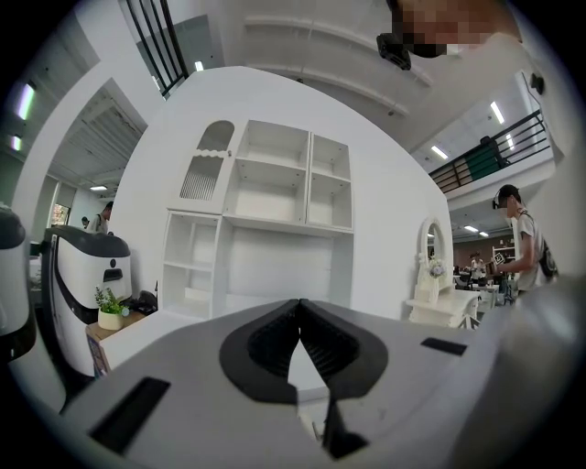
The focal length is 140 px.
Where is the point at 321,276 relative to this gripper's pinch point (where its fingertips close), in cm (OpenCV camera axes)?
(17.2, 24.9, 82.0)

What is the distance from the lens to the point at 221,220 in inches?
22.93

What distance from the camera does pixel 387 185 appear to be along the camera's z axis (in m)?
1.15

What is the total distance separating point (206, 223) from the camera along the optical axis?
2.351 feet

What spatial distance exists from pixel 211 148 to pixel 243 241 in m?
0.58

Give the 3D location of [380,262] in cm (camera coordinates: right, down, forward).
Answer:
(68.0, 23.8, 100.1)

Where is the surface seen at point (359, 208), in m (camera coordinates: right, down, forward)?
(0.501, -0.195, 1.030)

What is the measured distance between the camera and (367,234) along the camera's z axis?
3.319 ft

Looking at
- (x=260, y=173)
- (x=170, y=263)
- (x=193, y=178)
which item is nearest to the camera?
(x=170, y=263)

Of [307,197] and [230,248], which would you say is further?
[230,248]

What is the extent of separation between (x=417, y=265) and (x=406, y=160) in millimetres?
1239

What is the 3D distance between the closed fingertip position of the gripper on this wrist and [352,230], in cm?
70.4

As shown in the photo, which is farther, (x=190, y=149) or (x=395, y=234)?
(x=395, y=234)

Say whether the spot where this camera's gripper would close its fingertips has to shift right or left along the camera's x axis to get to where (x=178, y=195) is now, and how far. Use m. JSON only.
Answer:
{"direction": "left", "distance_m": 0.583}

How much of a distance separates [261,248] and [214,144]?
0.69 meters

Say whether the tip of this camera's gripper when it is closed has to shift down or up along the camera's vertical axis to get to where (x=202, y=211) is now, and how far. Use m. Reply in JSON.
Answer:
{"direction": "up", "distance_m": 0.154}

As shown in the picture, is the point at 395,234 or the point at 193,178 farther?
the point at 395,234

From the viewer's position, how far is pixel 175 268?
0.59m

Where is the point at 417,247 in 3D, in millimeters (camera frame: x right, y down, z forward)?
(1231, 150, 1126)

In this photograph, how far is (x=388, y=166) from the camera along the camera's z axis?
1201 millimetres

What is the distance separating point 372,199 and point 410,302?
0.98m

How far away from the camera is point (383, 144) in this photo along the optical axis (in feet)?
4.12

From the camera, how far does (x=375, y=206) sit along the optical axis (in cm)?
107.0

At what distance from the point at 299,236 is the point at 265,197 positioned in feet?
1.17

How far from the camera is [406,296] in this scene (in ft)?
3.34

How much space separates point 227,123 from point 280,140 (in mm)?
371

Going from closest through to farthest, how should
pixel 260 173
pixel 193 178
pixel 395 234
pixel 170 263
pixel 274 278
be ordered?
1. pixel 170 263
2. pixel 193 178
3. pixel 260 173
4. pixel 274 278
5. pixel 395 234
